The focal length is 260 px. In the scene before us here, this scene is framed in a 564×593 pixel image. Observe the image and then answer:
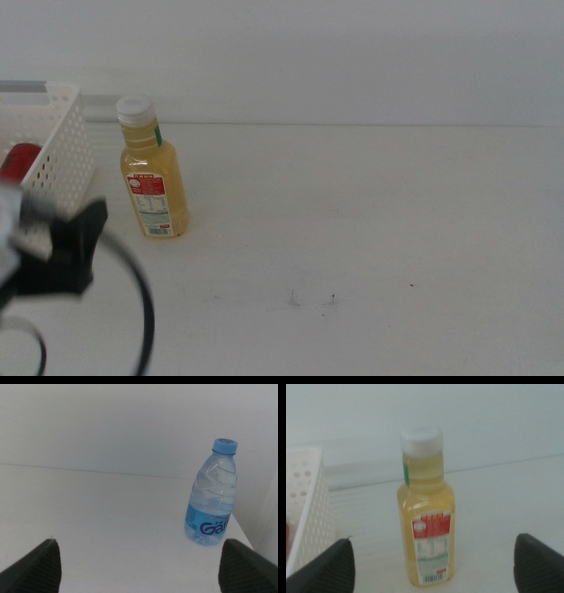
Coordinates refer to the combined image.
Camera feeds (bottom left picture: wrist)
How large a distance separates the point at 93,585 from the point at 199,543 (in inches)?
7.13

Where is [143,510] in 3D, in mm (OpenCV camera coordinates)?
(9, 43, 501)

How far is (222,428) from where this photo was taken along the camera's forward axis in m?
0.590

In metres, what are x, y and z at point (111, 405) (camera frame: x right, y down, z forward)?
(-0.059, -0.177, 0.560)

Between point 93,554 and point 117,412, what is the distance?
0.324 m

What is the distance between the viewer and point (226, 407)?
569 mm

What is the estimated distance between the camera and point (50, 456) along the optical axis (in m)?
0.615

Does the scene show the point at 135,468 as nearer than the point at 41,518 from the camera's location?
No

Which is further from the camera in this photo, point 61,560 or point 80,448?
point 80,448

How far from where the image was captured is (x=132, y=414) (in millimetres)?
570

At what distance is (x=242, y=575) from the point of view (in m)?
0.100

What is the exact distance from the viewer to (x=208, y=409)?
570 mm

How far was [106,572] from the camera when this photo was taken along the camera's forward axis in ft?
1.139

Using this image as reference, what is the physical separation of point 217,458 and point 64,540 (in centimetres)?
25.4

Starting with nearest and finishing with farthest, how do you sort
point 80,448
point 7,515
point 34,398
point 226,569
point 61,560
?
point 226,569 < point 61,560 < point 7,515 < point 34,398 < point 80,448

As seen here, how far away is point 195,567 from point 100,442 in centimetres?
35.3

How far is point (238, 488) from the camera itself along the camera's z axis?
66.0cm
